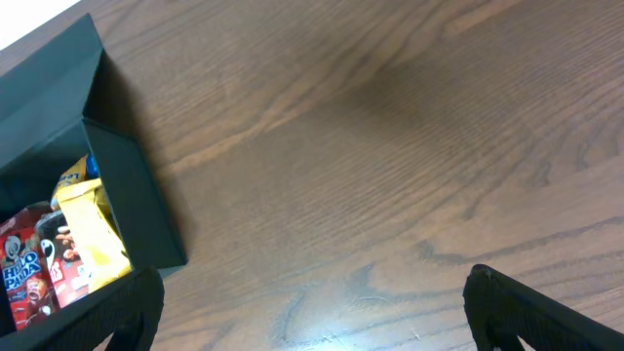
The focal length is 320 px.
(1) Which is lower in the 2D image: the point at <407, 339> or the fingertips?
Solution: the point at <407, 339>
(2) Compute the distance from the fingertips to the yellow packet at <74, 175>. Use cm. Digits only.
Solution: 38.5
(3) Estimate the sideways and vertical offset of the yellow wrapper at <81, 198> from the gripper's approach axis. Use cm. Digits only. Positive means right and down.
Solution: [-23.5, 8.5]
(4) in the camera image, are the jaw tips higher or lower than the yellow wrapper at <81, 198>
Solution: lower
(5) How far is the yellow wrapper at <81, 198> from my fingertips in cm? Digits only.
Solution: 32.5
